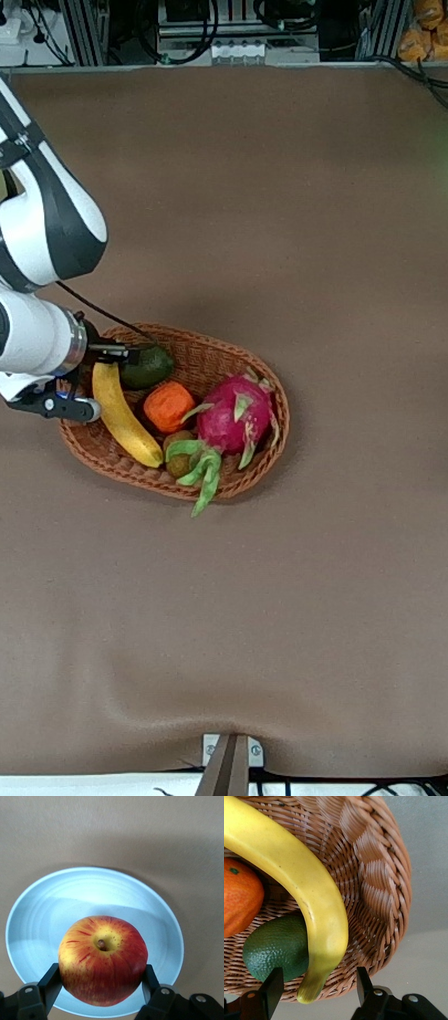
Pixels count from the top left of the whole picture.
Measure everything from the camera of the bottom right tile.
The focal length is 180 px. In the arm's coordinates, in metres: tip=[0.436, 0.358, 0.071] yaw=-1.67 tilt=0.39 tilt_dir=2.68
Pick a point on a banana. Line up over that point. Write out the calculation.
Banana: pixel (298, 884)
Going straight down, the gripper lands at: (319, 974)
Gap right in the image ≈ -0.016 m
Gap up in the image ≈ 0.081 m
Image right, in the arm's axes = (cos(yaw), sin(yaw)) = (cos(-1.67), sin(-1.67)) = (-0.099, -0.995)
Image up, in the arm's axes = (-sin(yaw), cos(yaw)) = (0.995, -0.099)
Move = gap right * image right + gap up * image up = -0.016 * (-0.099, -0.995) + 0.081 * (0.995, -0.099) = (0.082, 0.008) m
Target = tip + move = (0.436, 0.358) + (0.082, 0.008) = (0.518, 0.366) m
Length of the move = sqrt(0.082^2 + 0.008^2) = 0.082 m
Lined up before moving (within 0.02 m)? 0.082 >= 0.02, so no
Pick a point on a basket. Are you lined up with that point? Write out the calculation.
Basket: pixel (382, 884)
Going straight down, the gripper lands at: (319, 974)
Gap right in the image ≈ 0.048 m
Gap up in the image ≈ 0.081 m
Image right, in the arm's axes = (cos(yaw), sin(yaw)) = (cos(-1.67), sin(-1.67)) = (-0.099, -0.995)
Image up, in the arm's axes = (-sin(yaw), cos(yaw)) = (0.995, -0.099)
Move = gap right * image right + gap up * image up = 0.048 * (-0.099, -0.995) + 0.081 * (0.995, -0.099) = (0.076, -0.056) m
Target = tip + move = (0.436, 0.358) + (0.076, -0.056) = (0.512, 0.302) m
Length of the move = sqrt(0.076^2 + (-0.056)^2) = 0.094 m
Lined up (within 0.02 m)? 0.094 >= 0.02, so no
